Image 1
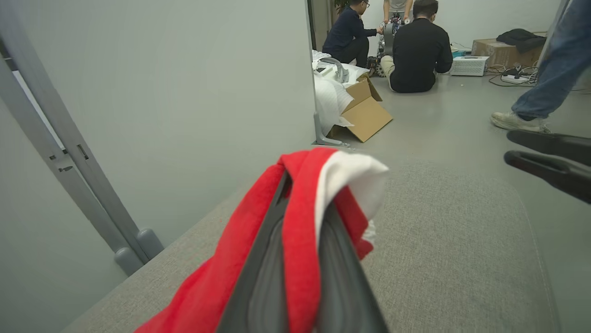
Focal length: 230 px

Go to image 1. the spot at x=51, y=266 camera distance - 396 millimeters.
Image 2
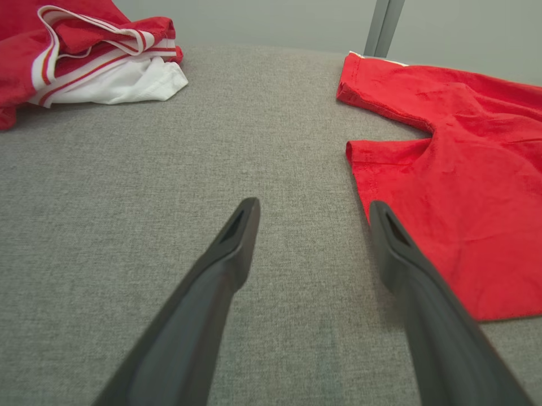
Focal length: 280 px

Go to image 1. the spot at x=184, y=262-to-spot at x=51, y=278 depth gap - 84 millimeters.
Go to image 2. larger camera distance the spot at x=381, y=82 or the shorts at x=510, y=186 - The spot at x=381, y=82.
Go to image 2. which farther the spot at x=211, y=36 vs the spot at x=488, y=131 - The spot at x=211, y=36.
